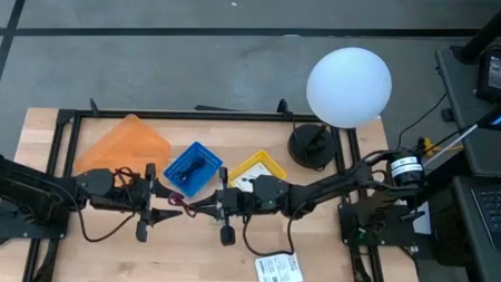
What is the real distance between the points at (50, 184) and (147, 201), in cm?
21.5
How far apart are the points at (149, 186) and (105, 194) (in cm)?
12.5
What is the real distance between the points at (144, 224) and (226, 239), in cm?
19.2
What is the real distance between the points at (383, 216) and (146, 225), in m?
0.588
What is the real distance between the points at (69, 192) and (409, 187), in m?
0.700
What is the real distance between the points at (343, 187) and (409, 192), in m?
0.120
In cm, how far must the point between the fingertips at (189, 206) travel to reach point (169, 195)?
6.3
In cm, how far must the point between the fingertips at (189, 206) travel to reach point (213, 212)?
6.4
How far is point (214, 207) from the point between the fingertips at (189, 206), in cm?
6.5
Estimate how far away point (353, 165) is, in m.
0.720
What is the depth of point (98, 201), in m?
0.771
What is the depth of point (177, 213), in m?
0.814
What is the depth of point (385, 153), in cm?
71.1
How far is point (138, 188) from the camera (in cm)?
75.7
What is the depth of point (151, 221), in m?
0.789
